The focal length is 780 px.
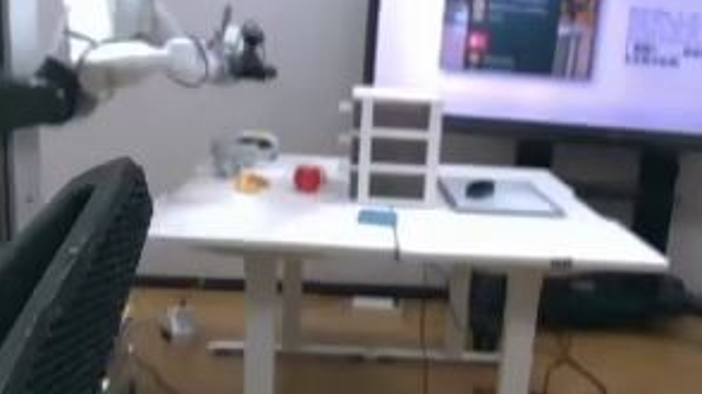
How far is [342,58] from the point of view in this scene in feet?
10.535

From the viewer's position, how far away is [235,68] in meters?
2.021

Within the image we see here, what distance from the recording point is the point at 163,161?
3.332 metres

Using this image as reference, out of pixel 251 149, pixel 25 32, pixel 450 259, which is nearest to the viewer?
pixel 450 259

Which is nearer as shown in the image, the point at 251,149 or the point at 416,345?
the point at 251,149

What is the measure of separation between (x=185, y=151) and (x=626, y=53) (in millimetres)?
1819

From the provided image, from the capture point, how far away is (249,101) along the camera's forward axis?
10.712 feet

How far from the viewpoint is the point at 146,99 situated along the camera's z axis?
328.1 centimetres

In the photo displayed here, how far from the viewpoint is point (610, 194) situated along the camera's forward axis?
10.603 feet

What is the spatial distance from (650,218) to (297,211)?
183.7 cm

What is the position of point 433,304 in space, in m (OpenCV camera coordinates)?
(0.363, 0.470, 3.371)

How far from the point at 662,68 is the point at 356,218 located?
1.607m

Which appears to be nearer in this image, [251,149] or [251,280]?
[251,280]

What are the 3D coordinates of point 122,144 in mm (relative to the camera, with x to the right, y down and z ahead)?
(-956, -220, 3324)

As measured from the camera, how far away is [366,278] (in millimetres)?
3526

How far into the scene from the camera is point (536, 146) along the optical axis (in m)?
3.099

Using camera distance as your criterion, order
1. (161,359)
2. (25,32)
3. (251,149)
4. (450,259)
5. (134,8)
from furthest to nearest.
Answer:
(161,359)
(251,149)
(25,32)
(134,8)
(450,259)

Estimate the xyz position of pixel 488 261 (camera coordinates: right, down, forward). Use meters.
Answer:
(0.291, 0.136, 1.625)

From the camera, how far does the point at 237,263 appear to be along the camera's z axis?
3.546 metres

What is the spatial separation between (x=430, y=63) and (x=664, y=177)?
1.087 meters

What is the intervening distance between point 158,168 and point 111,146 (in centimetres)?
21.6

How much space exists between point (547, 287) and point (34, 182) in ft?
6.446
